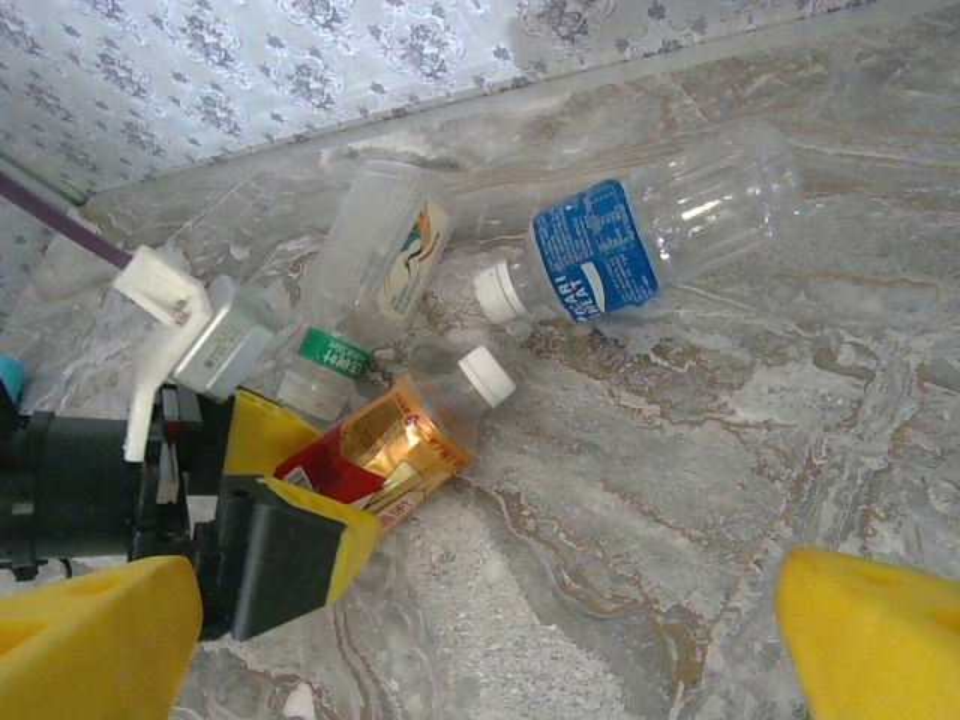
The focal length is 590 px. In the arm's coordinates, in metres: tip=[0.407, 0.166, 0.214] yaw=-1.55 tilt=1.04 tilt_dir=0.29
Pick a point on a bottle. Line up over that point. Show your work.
Bottle: at (725, 201)
Where the gripper would land: (681, 656)
Error right in the image ~ 0.062 m
Error up in the image ~ 0.179 m
Image right, in the arm's axes = (cos(yaw), sin(yaw)) = (cos(-1.55), sin(-1.55)) = (0.021, -1.000)
Image up, in the arm's axes = (-sin(yaw), cos(yaw)) = (1.000, 0.021)
Move = error right * image right + error up * image up = 0.062 * (0.021, -1.000) + 0.179 * (1.000, 0.021) = (0.180, -0.058) m
Goal = tip + move = (0.407, 0.166) + (0.180, -0.058) = (0.587, 0.108) m
Distance to move = sqrt(0.180**2 + (-0.058)**2) = 0.189 m
Lined up before the move (within 0.02 m)? 0.189 >= 0.02, so no
